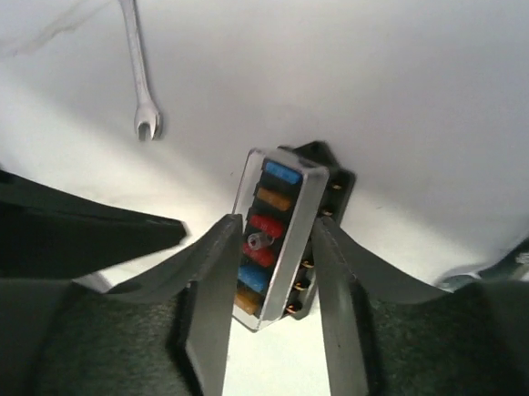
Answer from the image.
Sideways distance, fingertips to the fuse box at pixel (290, 186) in centimeters? Reply in plain English.
0.9 cm to the right or so.
How much do the fingers need to go left or right to get in line with the silver wrench at pixel (148, 116) in centimeters? Reply in plain English.
Something like 10.5 cm to the left.
What is the remaining forward travel for the fingers to reach the blue fuse at pixel (276, 168) in centimeters? Reply in plain English.
4.0 cm forward.
how far ahead of the gripper tips is the fuse box at pixel (290, 186) along its axis
[centimeters] Reply in plain English.
Still 3.0 cm.
